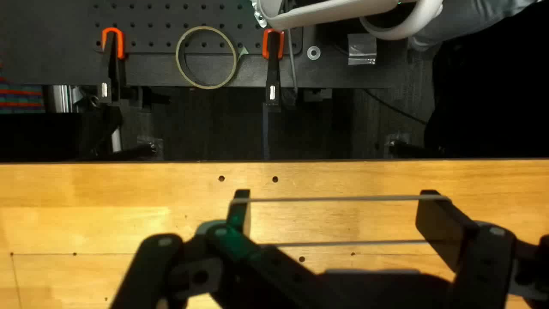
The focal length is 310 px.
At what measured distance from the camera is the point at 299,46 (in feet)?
1.573

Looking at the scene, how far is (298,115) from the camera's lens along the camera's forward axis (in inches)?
51.08

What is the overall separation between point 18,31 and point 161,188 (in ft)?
1.115

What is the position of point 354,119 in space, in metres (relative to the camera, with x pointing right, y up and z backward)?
(0.320, 0.151, -1.289)

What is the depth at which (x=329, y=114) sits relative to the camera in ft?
4.234

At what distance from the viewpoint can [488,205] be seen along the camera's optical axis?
0.456 m

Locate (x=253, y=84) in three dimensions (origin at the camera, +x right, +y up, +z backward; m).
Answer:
(-0.037, 0.116, -0.514)

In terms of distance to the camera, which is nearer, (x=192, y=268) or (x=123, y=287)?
(x=123, y=287)

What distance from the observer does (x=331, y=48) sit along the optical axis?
0.481m

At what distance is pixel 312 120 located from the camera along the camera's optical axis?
4.254 ft

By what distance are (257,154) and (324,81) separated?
843mm

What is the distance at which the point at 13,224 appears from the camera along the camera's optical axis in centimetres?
49.3

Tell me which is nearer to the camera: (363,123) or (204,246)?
(204,246)

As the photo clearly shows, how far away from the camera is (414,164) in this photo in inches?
17.73

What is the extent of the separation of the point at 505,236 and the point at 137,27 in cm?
52.0

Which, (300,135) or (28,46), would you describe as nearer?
(28,46)

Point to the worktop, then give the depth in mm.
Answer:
[103, 232], 490 mm

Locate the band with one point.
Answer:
(343, 198)

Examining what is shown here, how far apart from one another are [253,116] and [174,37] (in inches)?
32.04
